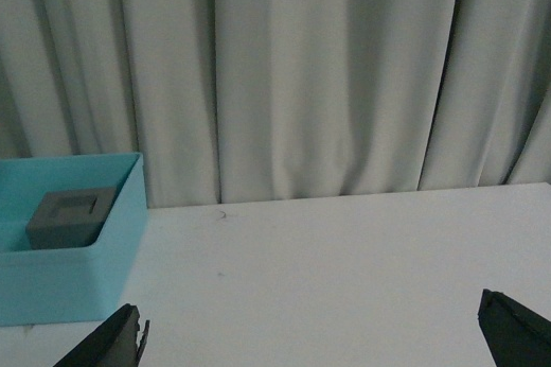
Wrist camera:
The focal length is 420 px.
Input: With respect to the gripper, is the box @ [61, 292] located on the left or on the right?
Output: left
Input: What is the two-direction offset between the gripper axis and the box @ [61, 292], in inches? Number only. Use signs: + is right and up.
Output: -8.3, -8.6
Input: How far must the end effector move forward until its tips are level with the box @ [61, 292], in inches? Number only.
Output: 10.1
